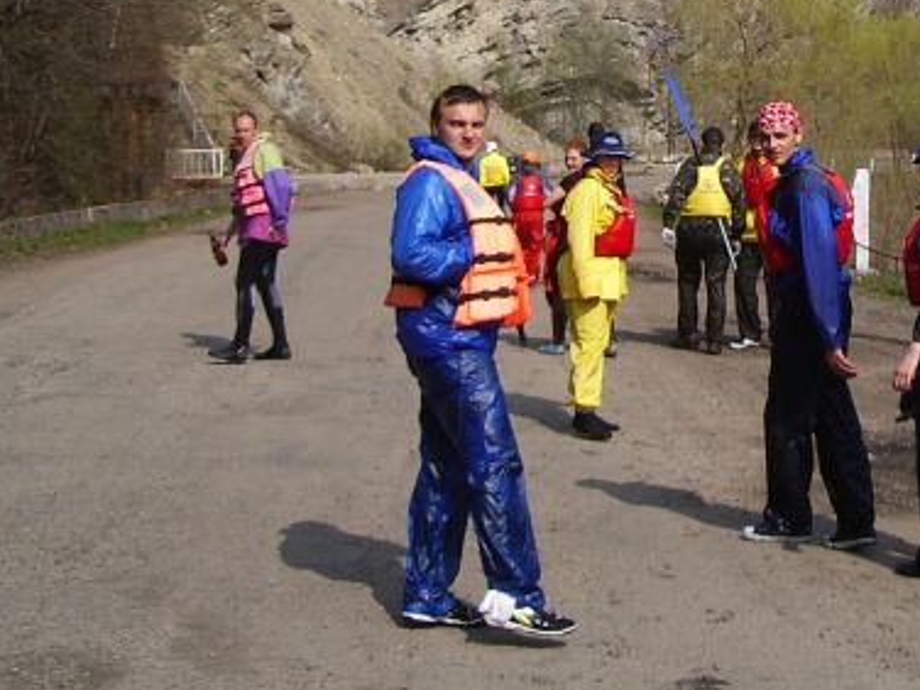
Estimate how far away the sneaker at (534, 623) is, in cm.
627.0
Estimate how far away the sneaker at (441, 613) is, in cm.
655.0
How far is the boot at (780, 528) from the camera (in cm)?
802.0
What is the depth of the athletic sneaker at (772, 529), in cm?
802.0
